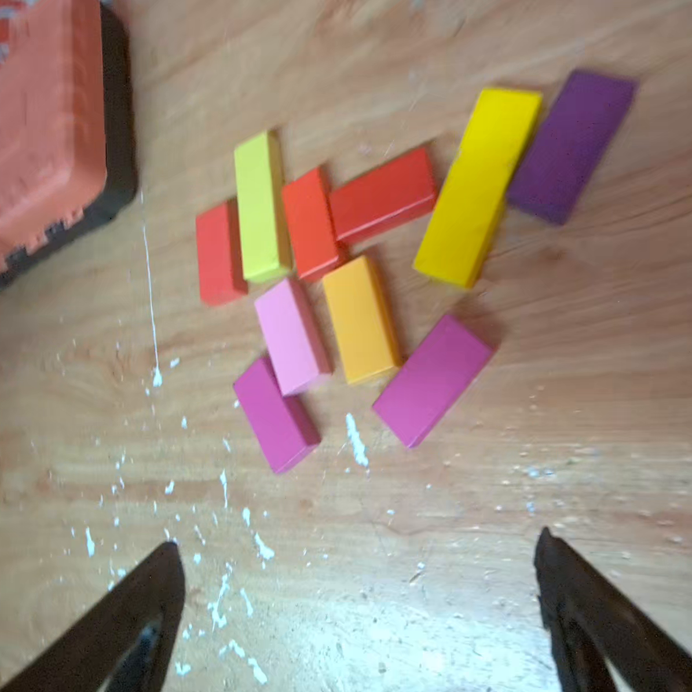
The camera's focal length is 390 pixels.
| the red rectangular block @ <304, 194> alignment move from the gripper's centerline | 3.8cm to the left and 5.5cm up |
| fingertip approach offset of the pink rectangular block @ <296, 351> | 14.3cm |
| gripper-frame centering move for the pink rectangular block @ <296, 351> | 4.0cm to the left and 2.1cm down |
